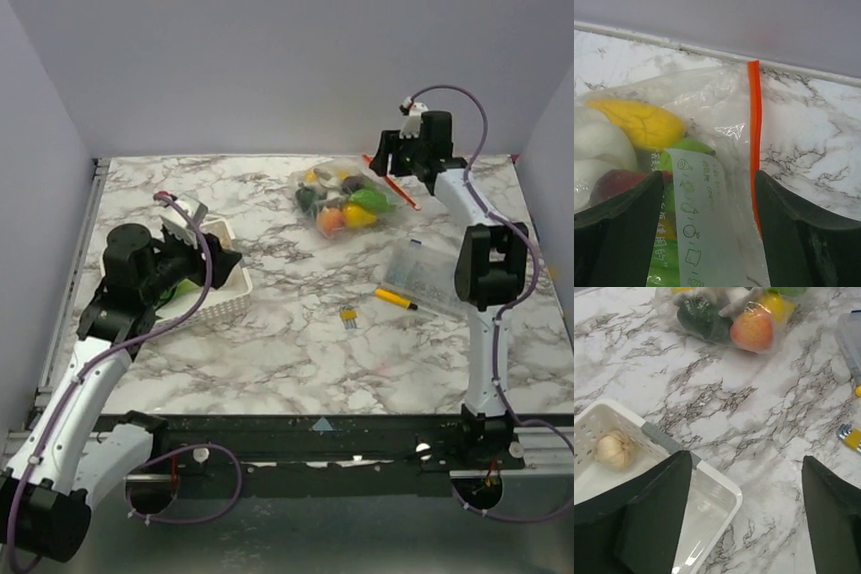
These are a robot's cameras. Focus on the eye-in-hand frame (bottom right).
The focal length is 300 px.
Q1. Tell me how far into the scene pixel x=576, y=315 sits, measured from the camera. Reply in plain English.
A1. The depth of pixel x=576, y=315 is 54.0cm.

Q2. Next, the distance between pixel x=846, y=458 and pixel x=754, y=572. Reply in plain English.
A2. The vector from pixel x=846, y=458 to pixel x=754, y=572 has a length of 20.8cm.

Q3. Camera-to-pixel x=754, y=572 range? Reply in plain English.
A3. From where the picture was taken, pixel x=754, y=572 is about 36.4cm away.

